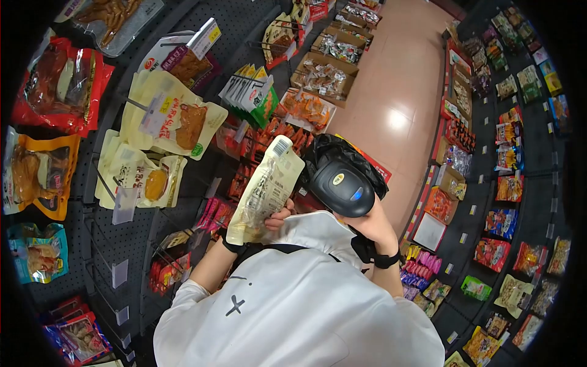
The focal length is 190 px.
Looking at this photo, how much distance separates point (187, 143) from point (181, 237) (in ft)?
1.58

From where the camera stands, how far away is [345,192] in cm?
25.2

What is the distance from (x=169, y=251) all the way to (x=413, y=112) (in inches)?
78.69

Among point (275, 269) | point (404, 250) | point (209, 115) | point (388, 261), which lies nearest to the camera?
point (275, 269)

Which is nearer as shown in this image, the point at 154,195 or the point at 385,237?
the point at 385,237

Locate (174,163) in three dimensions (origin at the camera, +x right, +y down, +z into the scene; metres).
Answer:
(-0.283, -0.049, 0.393)

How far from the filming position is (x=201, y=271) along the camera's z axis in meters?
0.35

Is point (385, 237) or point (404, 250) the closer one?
point (385, 237)

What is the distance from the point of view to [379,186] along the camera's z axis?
665 mm

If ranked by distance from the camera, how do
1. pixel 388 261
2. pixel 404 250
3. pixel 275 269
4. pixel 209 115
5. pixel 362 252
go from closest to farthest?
pixel 275 269 → pixel 388 261 → pixel 362 252 → pixel 209 115 → pixel 404 250

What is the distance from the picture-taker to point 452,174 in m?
1.10

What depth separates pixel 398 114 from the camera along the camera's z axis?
1.35 meters

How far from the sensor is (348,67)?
113.0cm

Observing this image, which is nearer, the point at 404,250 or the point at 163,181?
the point at 163,181

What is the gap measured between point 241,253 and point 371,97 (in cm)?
155.7

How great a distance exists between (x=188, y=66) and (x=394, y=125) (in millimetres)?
1501

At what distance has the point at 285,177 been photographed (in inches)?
15.84

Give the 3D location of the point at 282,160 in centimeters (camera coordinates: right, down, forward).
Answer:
(-1.8, -4.6, 38.1)

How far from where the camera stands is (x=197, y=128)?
363 mm

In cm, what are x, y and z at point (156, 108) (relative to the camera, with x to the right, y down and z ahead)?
(-18.3, -10.2, 19.1)

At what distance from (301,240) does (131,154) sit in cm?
39.9

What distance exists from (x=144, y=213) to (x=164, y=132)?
14.14 inches

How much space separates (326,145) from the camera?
0.71m
